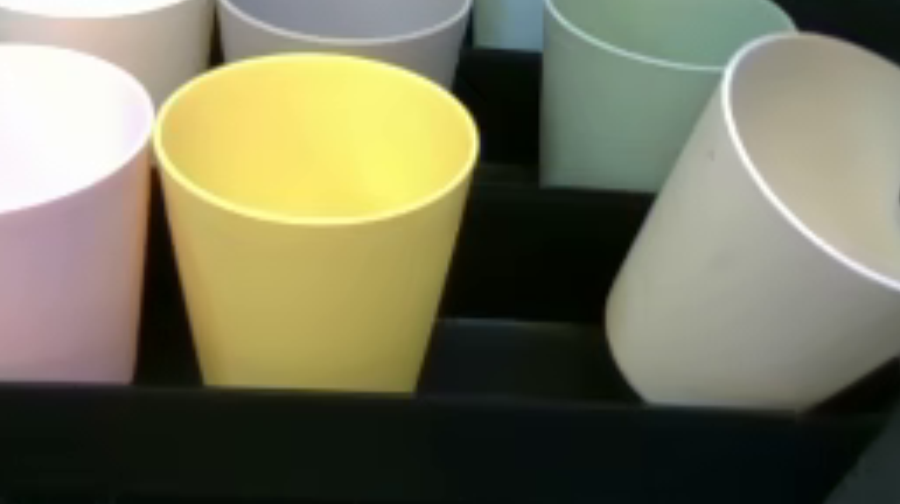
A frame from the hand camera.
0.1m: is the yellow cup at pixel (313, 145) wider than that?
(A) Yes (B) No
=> (B) No
